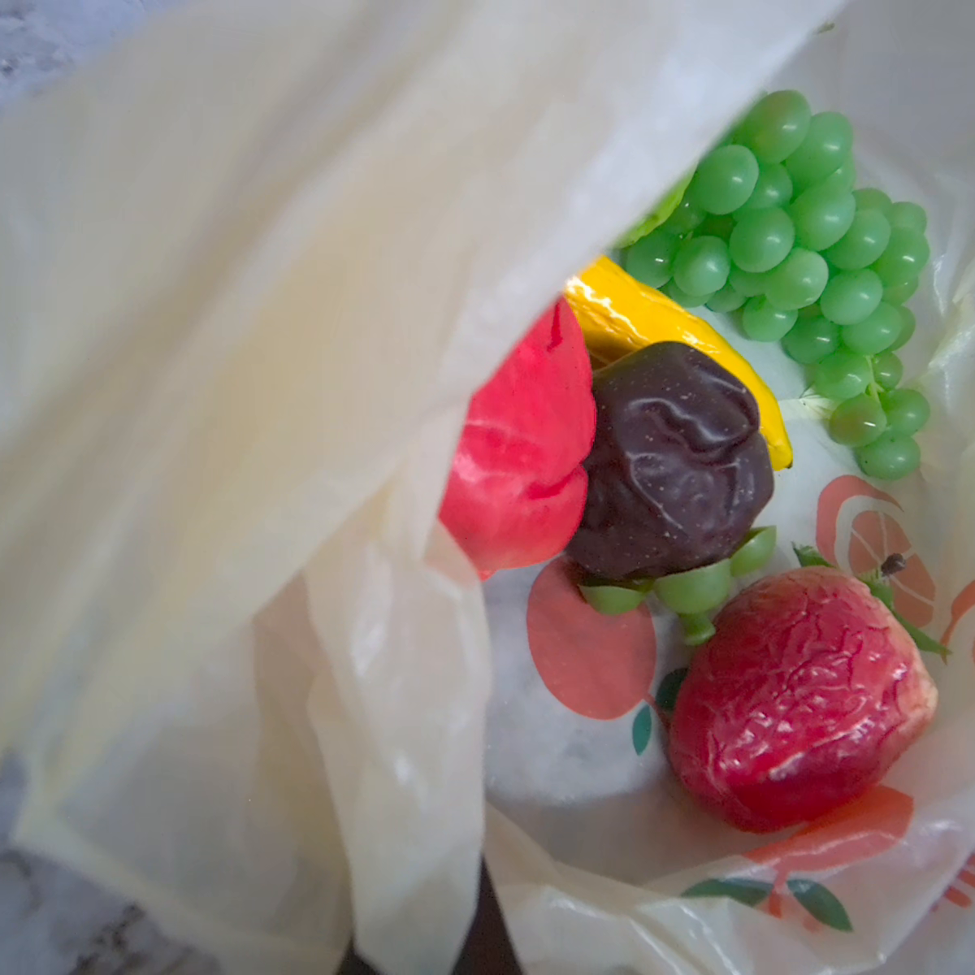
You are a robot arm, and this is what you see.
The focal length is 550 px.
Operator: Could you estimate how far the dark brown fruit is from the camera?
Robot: 0.117 m.
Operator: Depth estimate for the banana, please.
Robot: 0.145 m.
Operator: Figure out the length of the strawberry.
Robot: 0.066 m.
